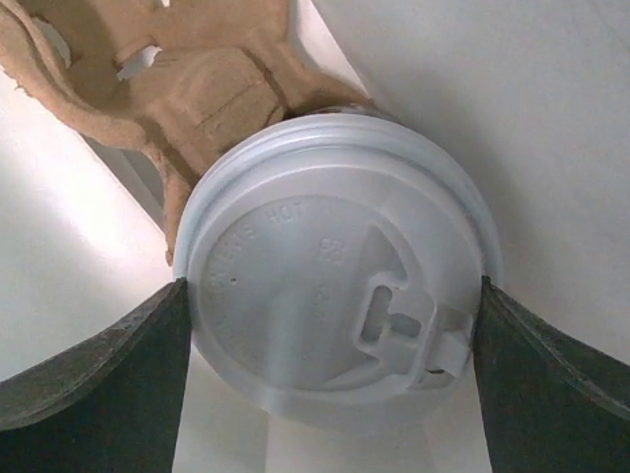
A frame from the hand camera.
**Question:** From the camera, how far is the takeout coffee at (335, 264)?
[1] 28.6 centimetres
[2] 14.4 centimetres
[3] 7.3 centimetres
**Answer:** 2

**Question:** From the camera, how far is the spot at (257, 192)?
[1] 13.9 centimetres
[2] 28.0 centimetres
[3] 114.3 centimetres
[4] 56.6 centimetres
**Answer:** 1

**Question:** From the camera, how far is the spot at (79, 414)?
[1] 16.0 centimetres
[2] 60.1 centimetres
[3] 31.0 centimetres
[4] 8.2 centimetres
**Answer:** 4

**Question:** From the camera, how far is the spot at (59, 378)?
[1] 4.6 centimetres
[2] 8.9 centimetres
[3] 1.2 centimetres
[4] 2.4 centimetres
**Answer:** 2

